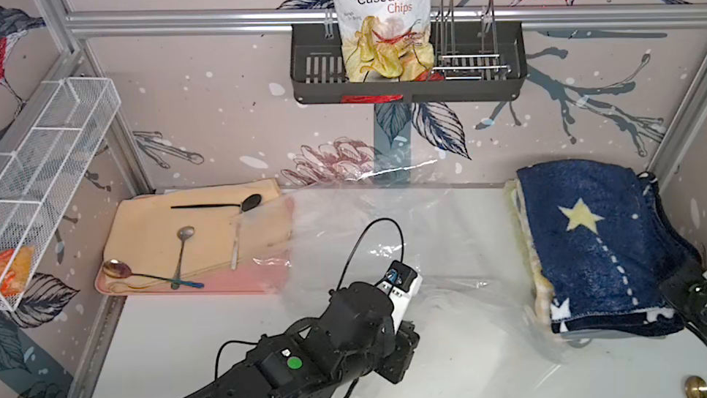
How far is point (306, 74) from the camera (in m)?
0.955
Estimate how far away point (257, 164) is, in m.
1.235
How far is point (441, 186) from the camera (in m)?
1.225
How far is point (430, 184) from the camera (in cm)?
125.2
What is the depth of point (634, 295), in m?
0.851
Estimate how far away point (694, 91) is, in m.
1.067
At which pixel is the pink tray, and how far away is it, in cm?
(229, 236), 114.6 cm
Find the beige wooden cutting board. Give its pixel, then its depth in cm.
(232, 223), 116.7 cm
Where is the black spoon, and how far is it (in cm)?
(250, 202), 120.6 cm
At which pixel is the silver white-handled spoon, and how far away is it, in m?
(240, 214), 1.170 m
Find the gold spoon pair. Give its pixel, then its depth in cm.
(696, 390), 89.9 cm
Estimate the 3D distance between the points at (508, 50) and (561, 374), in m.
0.566
